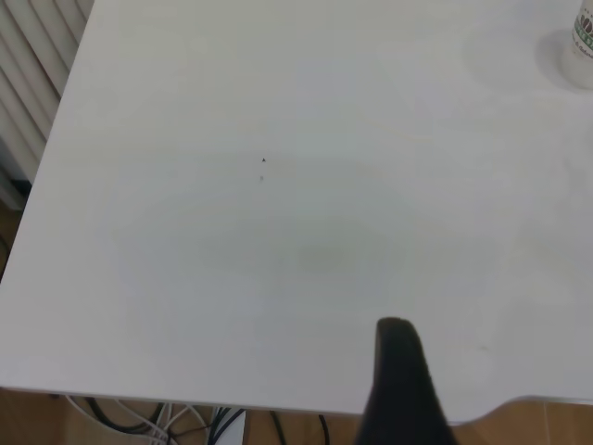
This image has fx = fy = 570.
Of the two, the white ribbed panel at <28, 82> and the point at <6, 403>, which one is farther back?
The point at <6, 403>

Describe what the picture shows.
A mostly empty white table is seen from above, with part of a white cup-like object at the upper right, a dark blurry shape at the bottom, cables below the near edge and a ribbed pale surface at the upper left.

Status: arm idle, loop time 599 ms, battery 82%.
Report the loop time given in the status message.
599 ms

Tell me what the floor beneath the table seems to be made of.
The floor seems to be made of wood or a wood-look material.

I'm trying to tell which is farther from the camera, the point at <40, 175> or the point at <11, 83>.
The point at <11, 83>

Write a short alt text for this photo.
A mostly bare white tabletop seen from above, with cables on the floor below its edge.

depth of the point at <206, 127>
Approximately 60.4 centimetres

